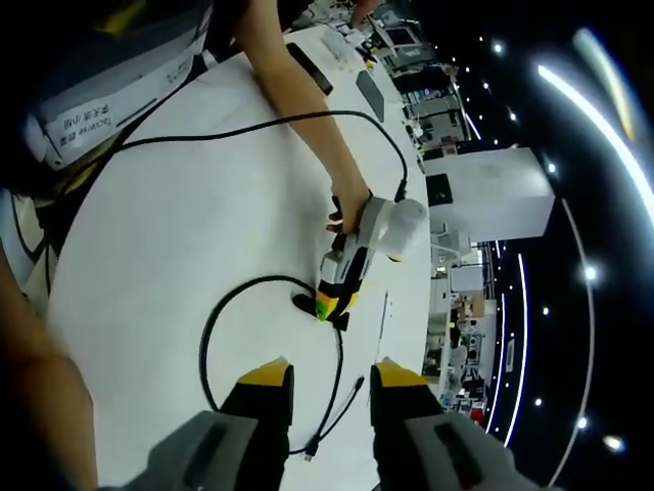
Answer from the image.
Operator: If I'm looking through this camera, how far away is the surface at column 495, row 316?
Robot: 425.5 cm
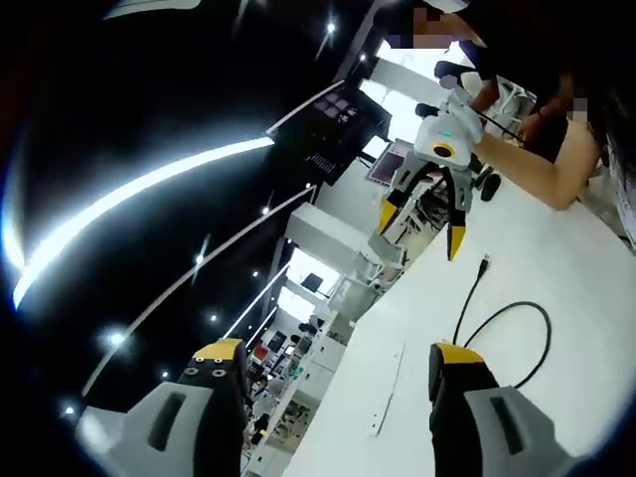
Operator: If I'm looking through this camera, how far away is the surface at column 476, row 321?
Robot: 32.2 cm
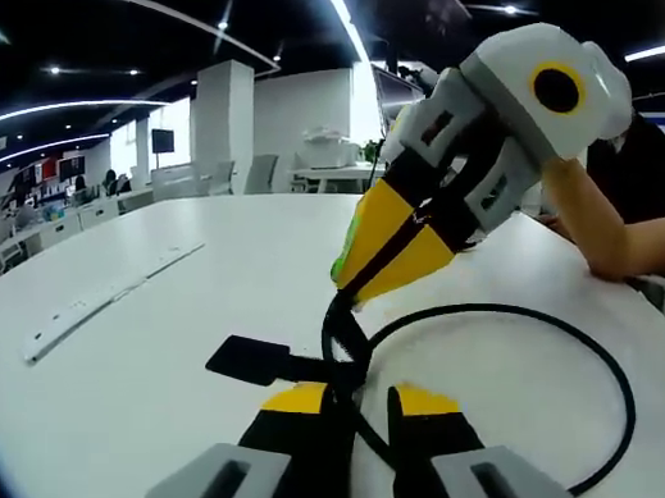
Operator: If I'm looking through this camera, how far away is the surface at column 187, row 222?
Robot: 51.9 cm
